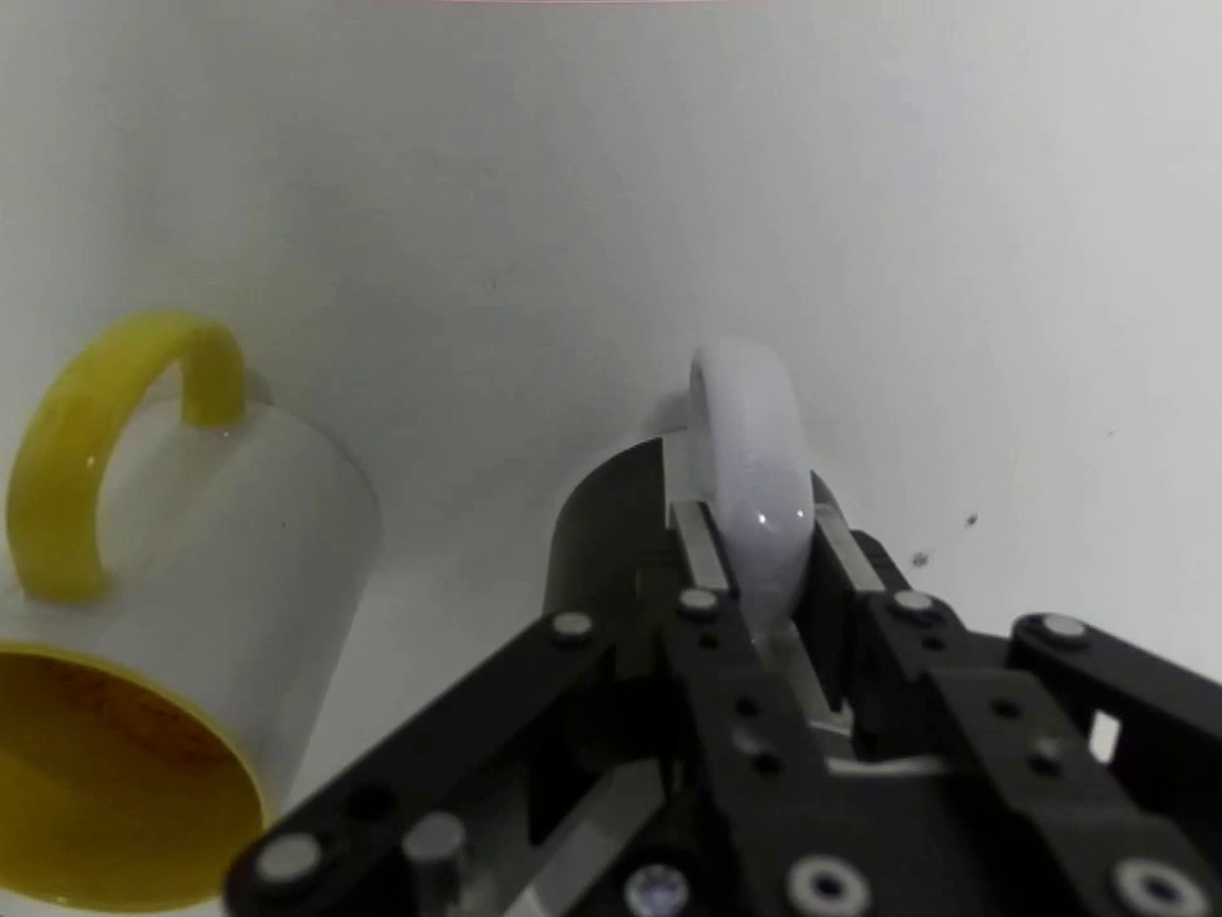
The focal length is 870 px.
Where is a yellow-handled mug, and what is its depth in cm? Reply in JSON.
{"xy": [78, 740], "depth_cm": 21.0}
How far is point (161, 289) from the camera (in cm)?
21.7
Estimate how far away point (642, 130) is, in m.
0.194
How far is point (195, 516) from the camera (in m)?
0.188
